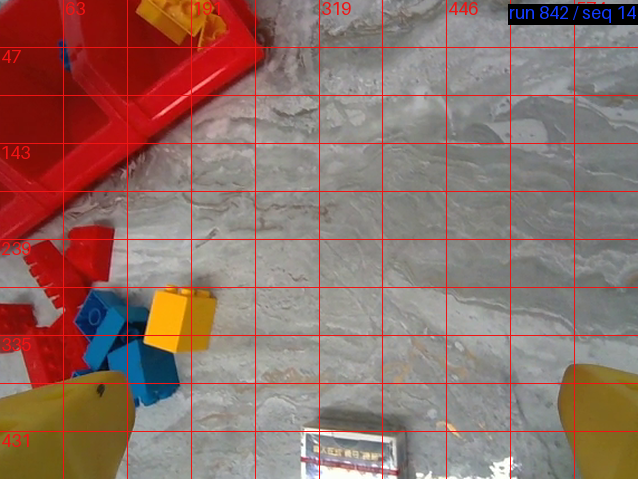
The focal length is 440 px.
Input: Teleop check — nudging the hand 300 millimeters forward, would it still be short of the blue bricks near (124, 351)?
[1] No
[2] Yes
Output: [1] No
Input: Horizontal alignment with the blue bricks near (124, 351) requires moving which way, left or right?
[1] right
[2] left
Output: [2] left
